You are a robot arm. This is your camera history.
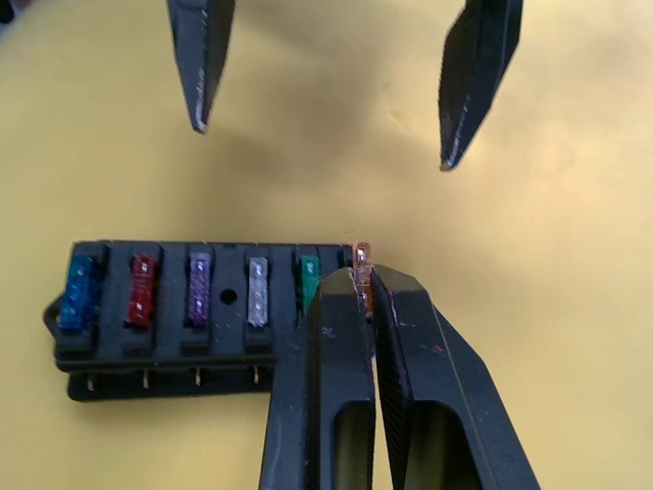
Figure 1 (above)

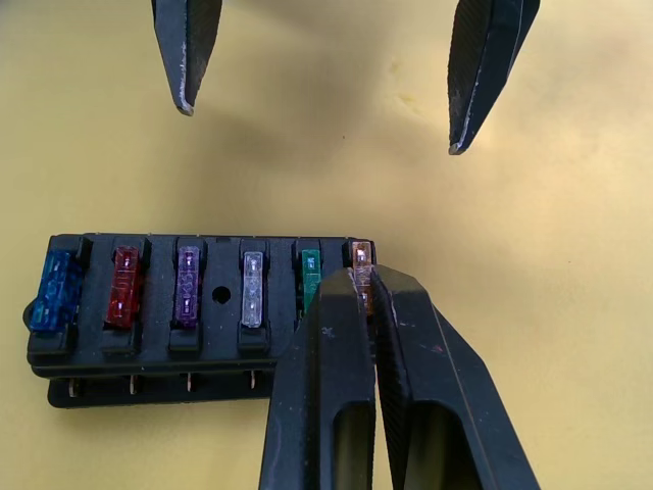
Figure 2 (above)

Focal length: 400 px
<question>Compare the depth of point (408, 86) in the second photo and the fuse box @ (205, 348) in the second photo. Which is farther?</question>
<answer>point (408, 86) in the second photo</answer>
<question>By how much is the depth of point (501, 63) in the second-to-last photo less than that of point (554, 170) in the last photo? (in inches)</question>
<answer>2.7 inches</answer>
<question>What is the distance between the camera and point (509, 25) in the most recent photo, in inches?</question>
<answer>3.9 inches</answer>
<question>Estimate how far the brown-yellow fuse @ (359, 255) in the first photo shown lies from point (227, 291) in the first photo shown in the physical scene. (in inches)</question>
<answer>1.7 inches</answer>
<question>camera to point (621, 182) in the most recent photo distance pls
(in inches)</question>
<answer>7.5 inches</answer>
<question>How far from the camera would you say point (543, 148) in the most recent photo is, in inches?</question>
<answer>7.4 inches</answer>
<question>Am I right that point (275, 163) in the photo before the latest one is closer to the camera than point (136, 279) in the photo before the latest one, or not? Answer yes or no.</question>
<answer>no</answer>
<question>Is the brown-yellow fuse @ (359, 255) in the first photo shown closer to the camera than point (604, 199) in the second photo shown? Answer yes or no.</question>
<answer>yes</answer>
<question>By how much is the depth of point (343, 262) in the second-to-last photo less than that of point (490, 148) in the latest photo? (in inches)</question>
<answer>1.7 inches</answer>
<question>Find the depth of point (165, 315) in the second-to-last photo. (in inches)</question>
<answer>4.6 inches</answer>
